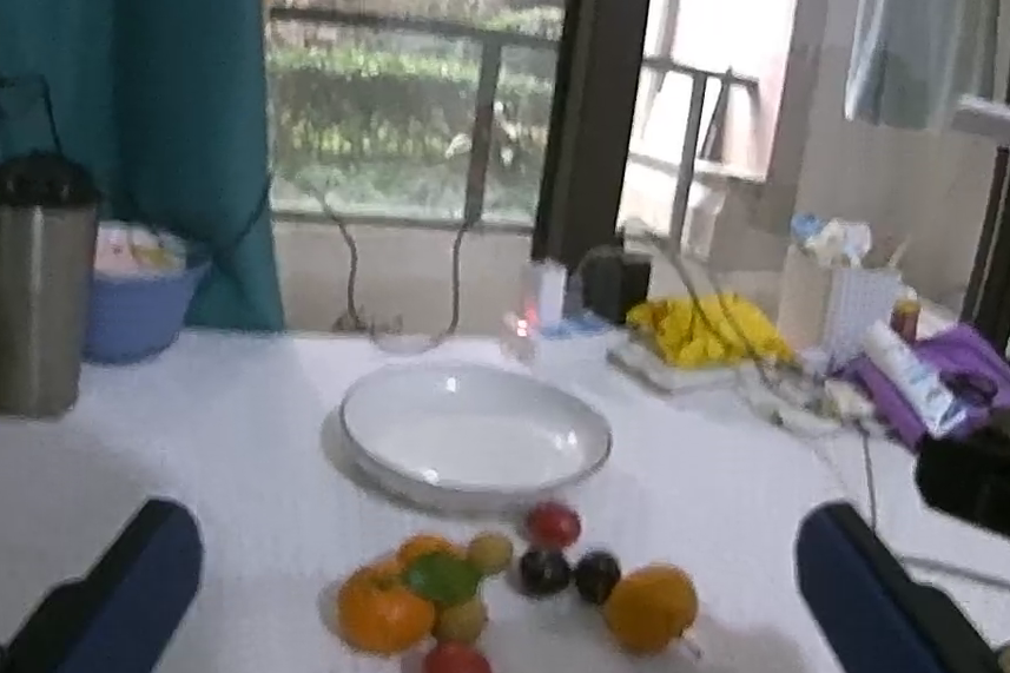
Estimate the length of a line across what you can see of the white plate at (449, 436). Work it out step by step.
Actual span: about 17.5 cm
Edge pixels: (344, 437), (609, 437)
Apparent span = 609 - 344 = 265 px
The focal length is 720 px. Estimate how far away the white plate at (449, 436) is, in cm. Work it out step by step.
Depth = focal length * actual span / apparent span = 720 * 17.5 / 265 = 47.5 cm
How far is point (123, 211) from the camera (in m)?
0.600
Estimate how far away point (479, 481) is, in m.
0.442
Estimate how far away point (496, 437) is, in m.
0.499
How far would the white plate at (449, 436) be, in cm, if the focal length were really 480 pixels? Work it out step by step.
Depth = focal length * actual span / apparent span = 480 * 17.5 / 265 = 31.7 cm
